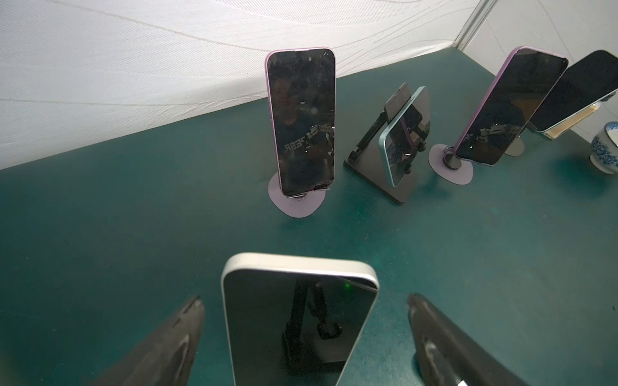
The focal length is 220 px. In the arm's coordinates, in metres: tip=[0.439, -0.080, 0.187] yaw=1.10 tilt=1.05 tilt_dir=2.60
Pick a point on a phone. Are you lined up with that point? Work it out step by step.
Phone: at (297, 327)
Spot straight below the gripper: (301, 312)
Offset right in the picture ≈ 0.000 m
Offset up in the picture ≈ -0.006 m
Picture right, in the arm's axes = (cos(yaw), sin(yaw)) = (cos(1.10), sin(1.10)) = (0.454, 0.891)
Picture up, in the arm's axes = (-sin(yaw), cos(yaw)) = (-0.891, 0.454)
Move = offset right · picture right + offset up · picture up = 0.000 · (0.454, 0.891) + (-0.006) · (-0.891, 0.454) = (0.005, -0.003) m
Target = tip + move = (0.439, -0.080) + (0.005, -0.003) = (0.444, -0.083) m
Distance to move = √(0.005² + (-0.003)²) = 0.006 m
Lined up (within 0.02 m)? 0.006 < 0.02, so yes
